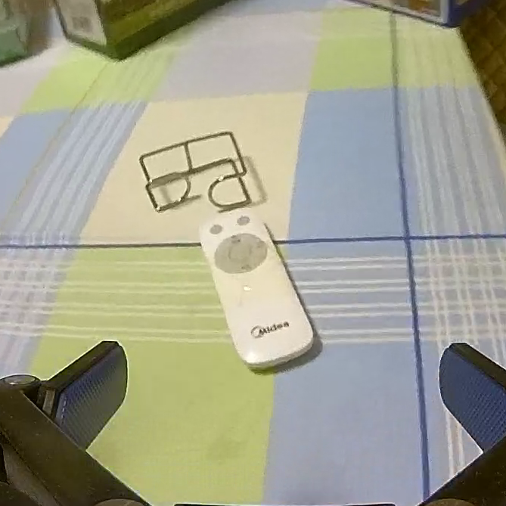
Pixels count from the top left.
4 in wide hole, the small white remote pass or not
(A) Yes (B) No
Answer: A
